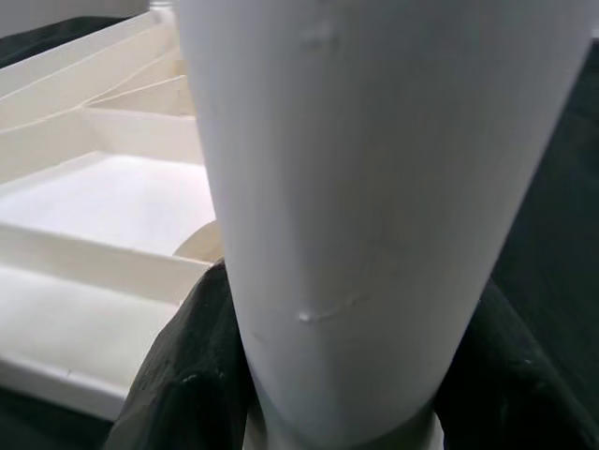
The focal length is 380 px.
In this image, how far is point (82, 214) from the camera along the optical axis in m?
0.22

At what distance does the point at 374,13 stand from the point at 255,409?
62 mm

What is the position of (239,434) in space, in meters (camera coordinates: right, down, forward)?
(-0.010, 0.035, 0.062)

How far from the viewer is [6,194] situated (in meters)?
0.23

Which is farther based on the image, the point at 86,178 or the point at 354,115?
the point at 86,178

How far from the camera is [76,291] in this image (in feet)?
0.58

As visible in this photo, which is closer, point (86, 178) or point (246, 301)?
point (246, 301)

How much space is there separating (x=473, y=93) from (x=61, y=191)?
0.845 feet

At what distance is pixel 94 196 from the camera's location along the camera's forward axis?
233 mm

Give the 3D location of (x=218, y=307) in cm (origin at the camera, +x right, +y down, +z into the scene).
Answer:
(-1.4, 1.5, 6.5)

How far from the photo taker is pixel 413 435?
0.06 metres

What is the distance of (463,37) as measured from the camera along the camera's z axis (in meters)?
0.04

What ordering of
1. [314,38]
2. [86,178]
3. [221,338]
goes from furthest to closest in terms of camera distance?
[86,178], [221,338], [314,38]

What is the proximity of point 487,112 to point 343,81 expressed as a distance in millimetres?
17

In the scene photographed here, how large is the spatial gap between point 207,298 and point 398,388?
34mm

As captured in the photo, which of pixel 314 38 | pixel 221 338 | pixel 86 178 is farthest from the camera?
pixel 86 178

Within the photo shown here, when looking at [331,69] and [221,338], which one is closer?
[331,69]

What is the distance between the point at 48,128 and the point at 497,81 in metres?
0.30

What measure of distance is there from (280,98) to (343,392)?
4.1cm

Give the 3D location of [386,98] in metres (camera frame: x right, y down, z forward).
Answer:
(0.009, -0.013, 0.041)

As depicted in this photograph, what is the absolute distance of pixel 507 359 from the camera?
0.06 m

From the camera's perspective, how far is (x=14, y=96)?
287 millimetres

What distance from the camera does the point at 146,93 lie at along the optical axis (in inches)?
11.58
